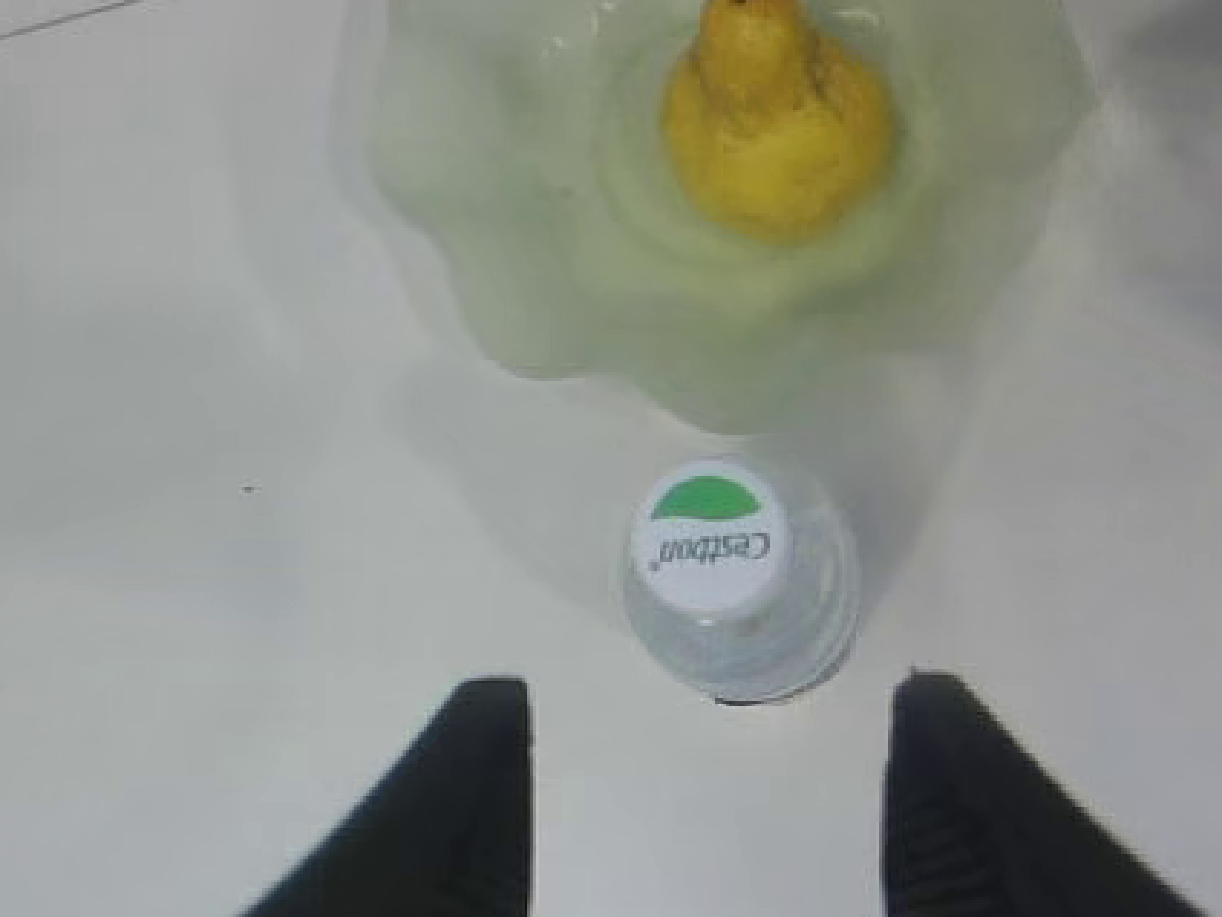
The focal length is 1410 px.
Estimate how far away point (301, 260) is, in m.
0.495
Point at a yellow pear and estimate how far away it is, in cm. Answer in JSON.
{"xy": [776, 122], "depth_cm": 41.5}
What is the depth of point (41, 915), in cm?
45.6
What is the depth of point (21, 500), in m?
0.488
